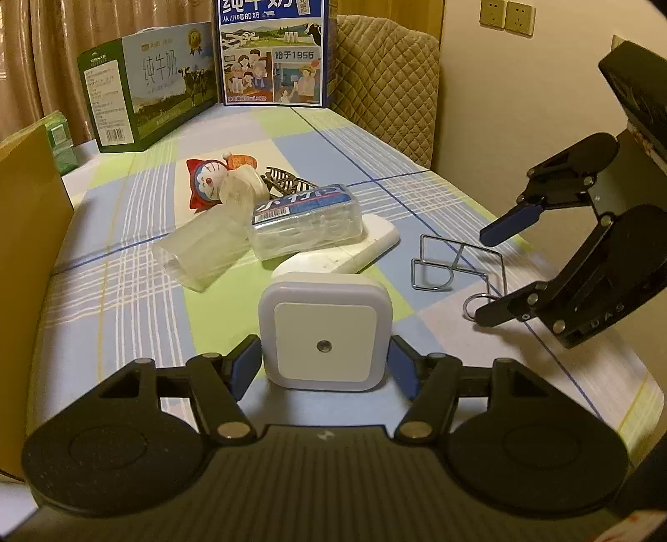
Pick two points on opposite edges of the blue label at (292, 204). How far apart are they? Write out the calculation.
True span ≈ 7.4 cm
Opposite edges: (253, 215), (346, 190)
Apparent span = √((346 - 253)² + (215 - 190)²) = 96 px
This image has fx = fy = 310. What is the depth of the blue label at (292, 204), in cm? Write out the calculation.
Depth = focal length × true span / apparent span = 310 × 7.4 / 96 = 23.9 cm
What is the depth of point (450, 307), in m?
0.213
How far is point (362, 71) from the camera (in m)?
0.631
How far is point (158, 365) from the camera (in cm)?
17.4
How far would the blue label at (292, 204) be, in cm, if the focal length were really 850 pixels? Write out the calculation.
Depth = focal length × true span / apparent span = 850 × 7.4 / 96 = 65.5 cm
